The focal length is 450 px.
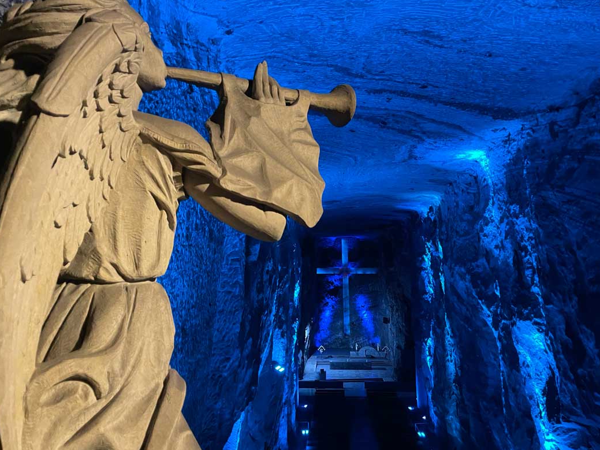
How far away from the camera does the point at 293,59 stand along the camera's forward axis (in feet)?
7.40

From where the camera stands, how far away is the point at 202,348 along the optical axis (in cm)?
240

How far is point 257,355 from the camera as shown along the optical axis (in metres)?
3.61

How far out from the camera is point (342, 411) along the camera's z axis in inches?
270

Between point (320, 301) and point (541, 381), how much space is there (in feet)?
22.7

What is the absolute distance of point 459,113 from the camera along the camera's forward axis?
2834 millimetres

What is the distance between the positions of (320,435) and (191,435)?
5845mm

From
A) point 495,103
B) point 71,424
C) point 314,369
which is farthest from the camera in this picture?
point 314,369

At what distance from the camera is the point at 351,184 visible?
4.54 m

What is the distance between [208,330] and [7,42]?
1.98 meters

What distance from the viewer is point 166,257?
889mm

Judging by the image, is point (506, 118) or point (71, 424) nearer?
point (71, 424)

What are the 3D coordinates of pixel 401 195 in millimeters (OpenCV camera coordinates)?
(1163, -338, 5228)

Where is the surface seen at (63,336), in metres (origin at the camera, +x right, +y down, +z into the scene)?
(-0.41, 0.19, 0.78)

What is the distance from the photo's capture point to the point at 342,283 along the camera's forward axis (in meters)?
9.82

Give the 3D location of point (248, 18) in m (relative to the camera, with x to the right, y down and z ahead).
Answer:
(-0.22, -0.88, 1.93)

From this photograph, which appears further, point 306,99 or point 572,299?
point 572,299

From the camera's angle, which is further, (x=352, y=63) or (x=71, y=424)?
(x=352, y=63)

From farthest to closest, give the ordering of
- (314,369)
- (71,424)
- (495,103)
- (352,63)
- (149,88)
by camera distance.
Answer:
(314,369) > (495,103) > (352,63) > (149,88) > (71,424)

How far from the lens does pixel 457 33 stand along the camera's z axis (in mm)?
1989

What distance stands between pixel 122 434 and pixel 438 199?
15.8ft

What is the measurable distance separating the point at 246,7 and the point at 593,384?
103 inches

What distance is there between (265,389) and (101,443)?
3.92m
